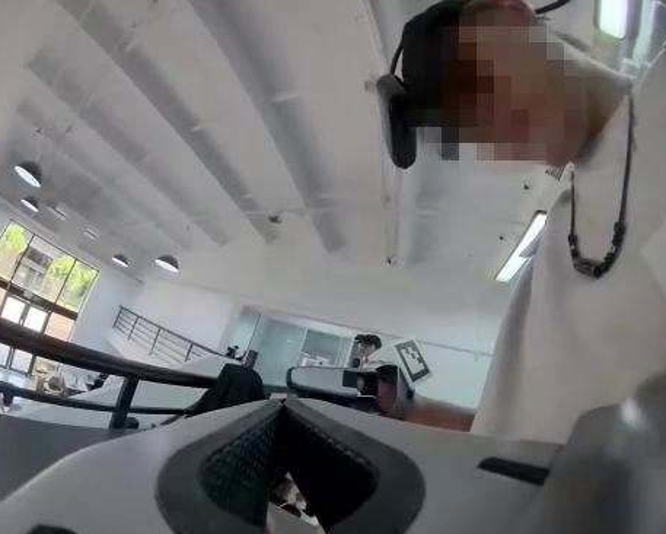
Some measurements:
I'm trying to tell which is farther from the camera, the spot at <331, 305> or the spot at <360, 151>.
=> the spot at <331, 305>
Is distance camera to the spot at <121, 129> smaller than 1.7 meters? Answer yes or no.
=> no
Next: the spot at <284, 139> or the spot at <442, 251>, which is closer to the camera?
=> the spot at <284, 139>
